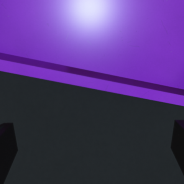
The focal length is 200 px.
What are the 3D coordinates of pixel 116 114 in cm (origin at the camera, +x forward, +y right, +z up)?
(14.4, 1.7, -1.6)

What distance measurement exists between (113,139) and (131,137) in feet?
0.044

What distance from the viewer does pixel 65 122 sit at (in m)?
0.146

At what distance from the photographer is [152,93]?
0.396 feet

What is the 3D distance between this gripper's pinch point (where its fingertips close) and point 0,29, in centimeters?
8.0

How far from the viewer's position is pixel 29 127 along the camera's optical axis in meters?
0.147

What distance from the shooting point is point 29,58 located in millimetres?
124

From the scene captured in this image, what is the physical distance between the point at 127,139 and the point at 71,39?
0.271ft

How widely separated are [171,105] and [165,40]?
46 mm

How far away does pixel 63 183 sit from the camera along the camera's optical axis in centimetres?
16.7

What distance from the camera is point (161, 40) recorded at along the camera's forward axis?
4.83 inches

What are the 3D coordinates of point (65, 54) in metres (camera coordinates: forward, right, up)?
(0.124, -0.016, 0.023)

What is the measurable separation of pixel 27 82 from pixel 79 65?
37mm

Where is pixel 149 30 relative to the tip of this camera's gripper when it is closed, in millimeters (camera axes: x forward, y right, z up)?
(20, 33, 58)

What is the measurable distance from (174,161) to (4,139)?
0.131 metres

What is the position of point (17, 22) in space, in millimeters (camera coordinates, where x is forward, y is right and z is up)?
(117, -43, 40)

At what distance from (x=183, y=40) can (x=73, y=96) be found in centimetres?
7.7

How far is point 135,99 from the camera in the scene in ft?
0.460

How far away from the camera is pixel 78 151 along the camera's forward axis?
15.6 cm

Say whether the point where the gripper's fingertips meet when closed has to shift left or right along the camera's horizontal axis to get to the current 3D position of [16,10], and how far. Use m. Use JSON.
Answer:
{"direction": "left", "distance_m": 0.043}

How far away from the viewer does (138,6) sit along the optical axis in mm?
115
